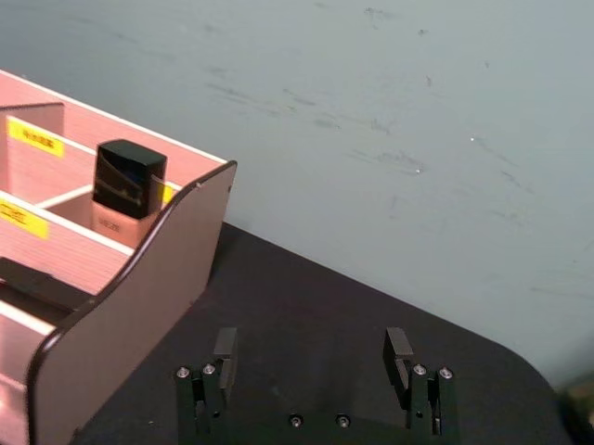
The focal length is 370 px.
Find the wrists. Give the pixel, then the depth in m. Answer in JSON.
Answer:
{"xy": [214, 397], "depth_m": 0.126}

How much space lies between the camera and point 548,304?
42.2cm

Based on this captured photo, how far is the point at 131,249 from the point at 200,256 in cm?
9.3

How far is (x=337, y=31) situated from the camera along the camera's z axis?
0.380m

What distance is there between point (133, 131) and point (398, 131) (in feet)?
0.877

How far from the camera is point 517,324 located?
44.1 centimetres

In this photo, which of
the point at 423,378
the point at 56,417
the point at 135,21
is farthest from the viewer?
the point at 135,21

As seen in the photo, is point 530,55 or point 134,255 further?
point 530,55

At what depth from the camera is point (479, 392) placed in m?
0.354

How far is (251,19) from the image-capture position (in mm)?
399

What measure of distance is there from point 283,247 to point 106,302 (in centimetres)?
32.0

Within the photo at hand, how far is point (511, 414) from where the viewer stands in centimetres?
34.2

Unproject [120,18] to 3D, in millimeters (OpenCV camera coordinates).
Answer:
(-214, -251, 443)

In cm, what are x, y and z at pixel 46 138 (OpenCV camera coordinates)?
(-18.5, -6.3, 27.0)

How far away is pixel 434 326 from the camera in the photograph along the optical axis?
0.423 metres

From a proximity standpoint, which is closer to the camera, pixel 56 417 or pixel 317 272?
pixel 56 417

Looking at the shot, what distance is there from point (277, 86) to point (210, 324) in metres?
0.270

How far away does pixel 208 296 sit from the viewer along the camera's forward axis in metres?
0.355
